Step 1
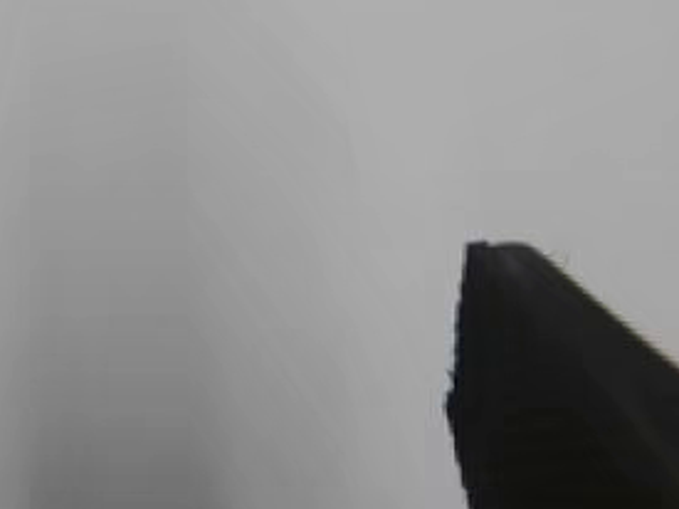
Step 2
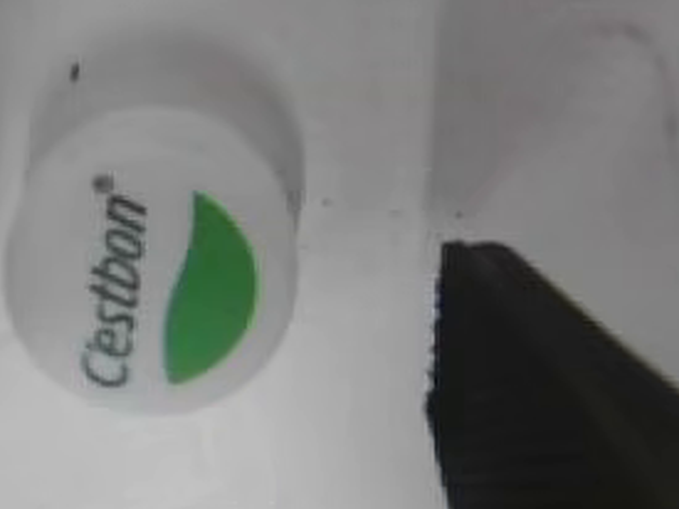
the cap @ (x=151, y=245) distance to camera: 4.9 in
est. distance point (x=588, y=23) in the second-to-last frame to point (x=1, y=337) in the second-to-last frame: 9.0 in
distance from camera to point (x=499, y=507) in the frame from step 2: 4.2 in
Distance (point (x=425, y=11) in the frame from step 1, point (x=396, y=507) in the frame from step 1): 6.6 in
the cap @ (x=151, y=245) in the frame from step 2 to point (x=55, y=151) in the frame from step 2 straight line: 0.6 in
